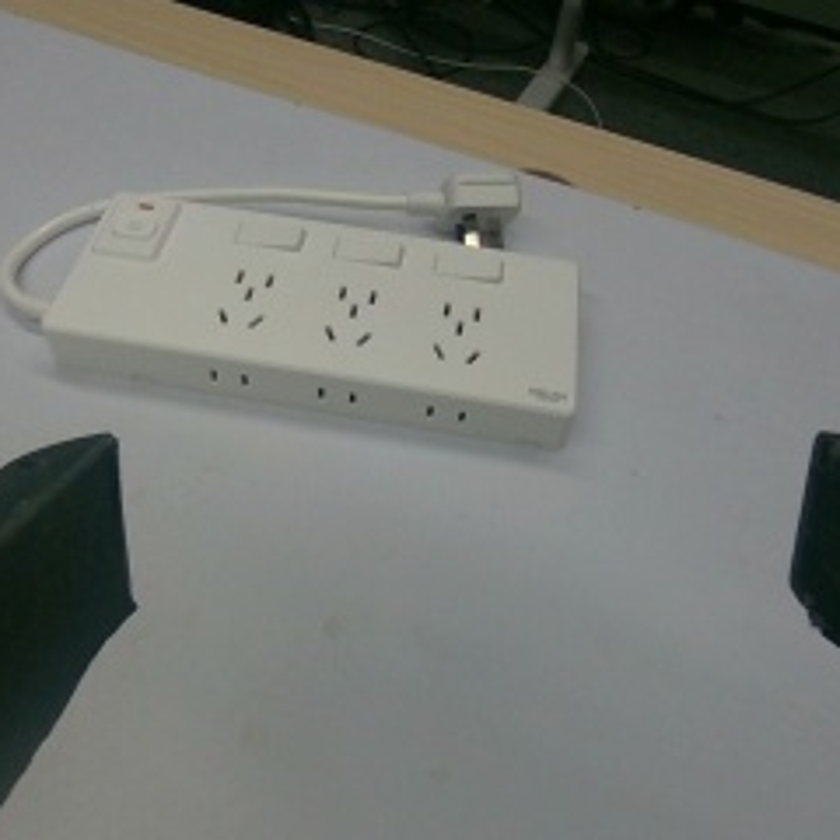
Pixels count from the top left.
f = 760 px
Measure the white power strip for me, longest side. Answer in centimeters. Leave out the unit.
21.0
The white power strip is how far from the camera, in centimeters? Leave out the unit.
31.0
